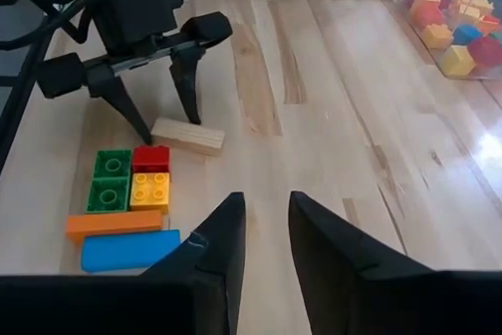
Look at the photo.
<question>In the camera's view, shifting the gripper which way, right or left, would widen the sideways gap to the red cube located at (149, 160)?</question>
<answer>Right</answer>
<question>Does a band rising from the image's bottom edge touch the plain wooden block located at (178, 135) before it touches the green block located at (108, 200)?</question>
<answer>No</answer>
